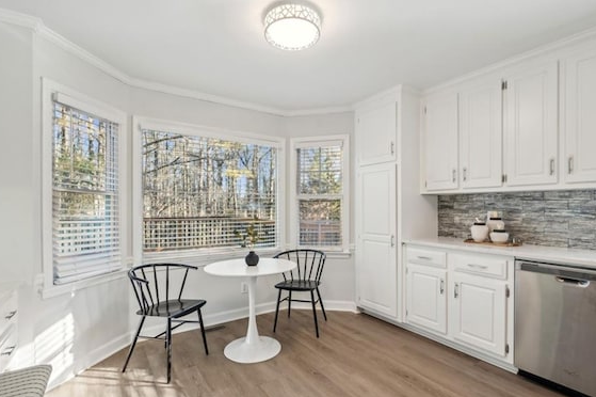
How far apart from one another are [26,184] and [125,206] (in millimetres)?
868

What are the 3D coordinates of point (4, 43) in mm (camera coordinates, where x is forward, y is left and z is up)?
(2180, 1855, 978)

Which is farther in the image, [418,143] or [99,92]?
[418,143]

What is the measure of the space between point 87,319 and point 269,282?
1.84m

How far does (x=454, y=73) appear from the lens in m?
3.13

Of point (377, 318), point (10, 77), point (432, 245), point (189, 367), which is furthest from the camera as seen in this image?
point (377, 318)

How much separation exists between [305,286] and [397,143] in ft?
5.47

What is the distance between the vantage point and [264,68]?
9.74 feet

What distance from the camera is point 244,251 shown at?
3.77 meters

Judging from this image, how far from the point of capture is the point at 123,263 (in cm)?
299

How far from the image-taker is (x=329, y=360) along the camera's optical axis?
2748 millimetres

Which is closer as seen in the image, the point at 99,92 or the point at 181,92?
the point at 99,92

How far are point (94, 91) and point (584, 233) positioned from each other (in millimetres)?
3996

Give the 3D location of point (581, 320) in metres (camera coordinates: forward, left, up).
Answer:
(2.22, -1.82, -0.78)

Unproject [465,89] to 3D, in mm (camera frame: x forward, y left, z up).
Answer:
(3187, -1515, 987)

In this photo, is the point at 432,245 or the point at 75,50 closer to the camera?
the point at 75,50

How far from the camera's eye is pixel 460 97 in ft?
10.6

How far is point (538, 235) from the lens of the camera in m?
2.95

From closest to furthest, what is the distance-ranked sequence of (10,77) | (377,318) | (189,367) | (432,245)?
(10,77) → (189,367) → (432,245) → (377,318)

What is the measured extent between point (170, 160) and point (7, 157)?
1.34 metres

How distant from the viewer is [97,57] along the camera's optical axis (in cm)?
272

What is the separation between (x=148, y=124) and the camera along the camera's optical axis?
321 cm

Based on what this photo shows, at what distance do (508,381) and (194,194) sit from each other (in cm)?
306
